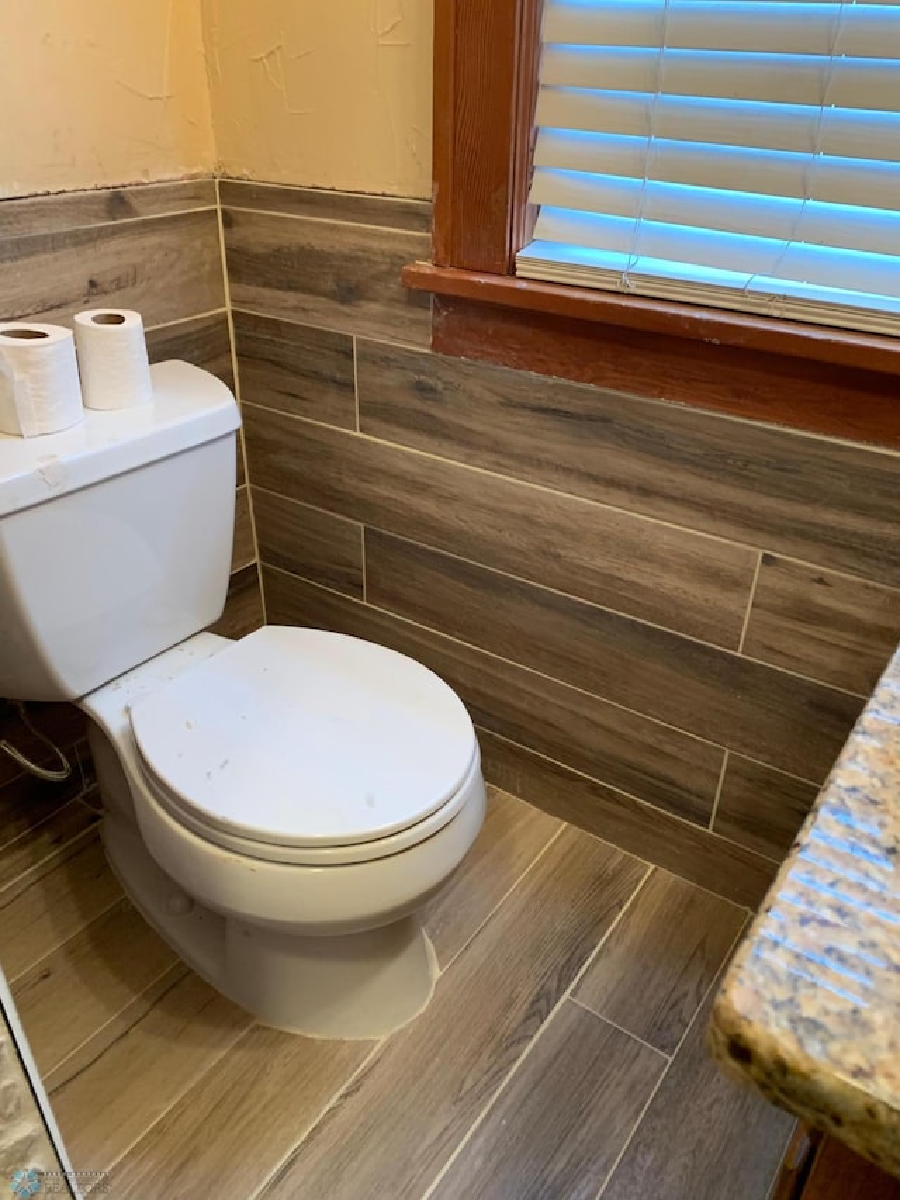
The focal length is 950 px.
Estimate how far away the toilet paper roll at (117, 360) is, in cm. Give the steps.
Opposite edges: (110, 309), (110, 411)
Physical size ≈ 13.7 cm
Size in the image = 411 - 309 = 102 px
Depth = focal length * physical size / size in the image = 950 * 13.7 / 102 = 127.6 cm
